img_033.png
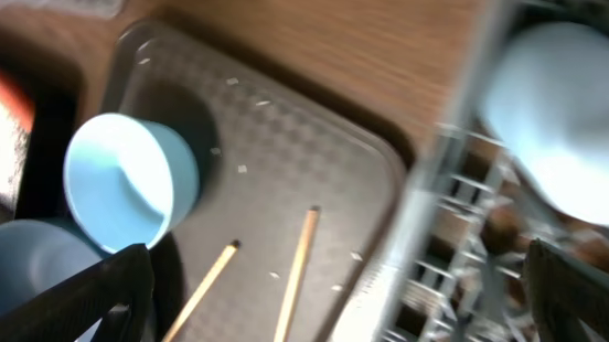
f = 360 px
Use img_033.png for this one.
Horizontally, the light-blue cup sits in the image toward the left.
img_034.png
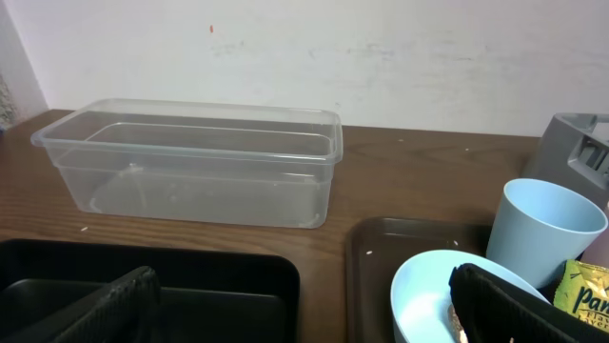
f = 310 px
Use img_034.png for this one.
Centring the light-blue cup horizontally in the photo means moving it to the left.
